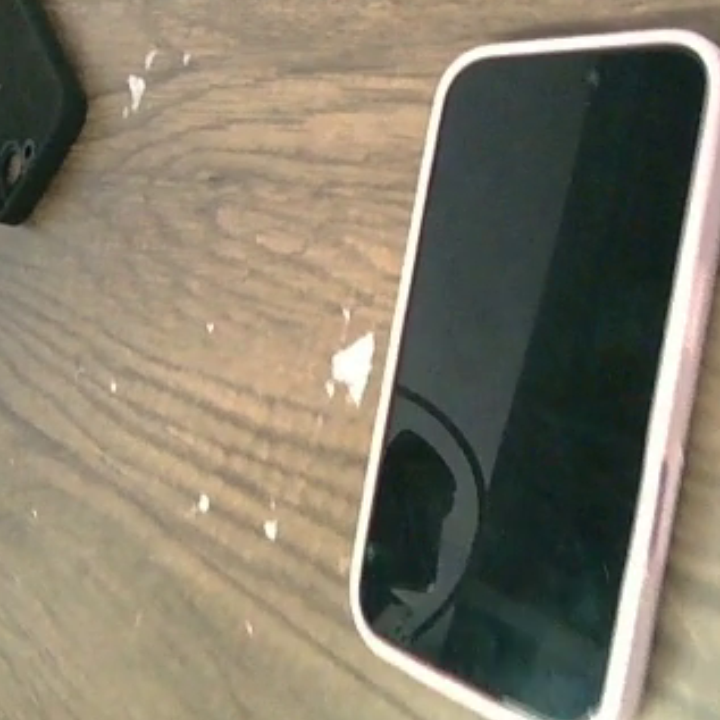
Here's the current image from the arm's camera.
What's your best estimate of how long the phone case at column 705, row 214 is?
It's 6.0 inches long.
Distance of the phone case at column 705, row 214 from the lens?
Roughly 6.9 inches.
